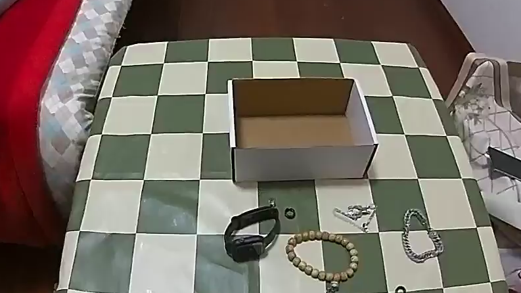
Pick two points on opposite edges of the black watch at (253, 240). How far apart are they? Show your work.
Actual span ≈ 5.8 cm
Edge pixels: (246, 212), (259, 258)
Span in the image = √((259 − 246)² + (258 − 212)²) = 48 px
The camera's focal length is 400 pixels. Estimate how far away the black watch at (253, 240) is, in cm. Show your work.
Depth = focal length × actual span / span in the image = 400 × 5.8 / 48 = 48.3 cm
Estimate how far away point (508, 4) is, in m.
0.96
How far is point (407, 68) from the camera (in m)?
0.64
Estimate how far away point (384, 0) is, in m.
1.55
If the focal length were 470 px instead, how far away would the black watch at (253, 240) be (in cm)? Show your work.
Depth = focal length × actual span / span in the image = 470 × 5.8 / 48 = 56.8 cm
